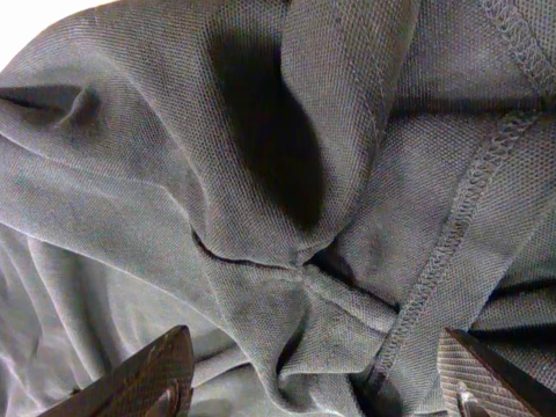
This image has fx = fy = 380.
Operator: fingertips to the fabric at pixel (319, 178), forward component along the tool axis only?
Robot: around 34 millimeters
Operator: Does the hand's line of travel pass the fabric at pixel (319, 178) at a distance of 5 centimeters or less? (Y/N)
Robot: Y
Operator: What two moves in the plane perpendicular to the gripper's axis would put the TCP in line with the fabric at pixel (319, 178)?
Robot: left 2 millimeters / up 32 millimeters
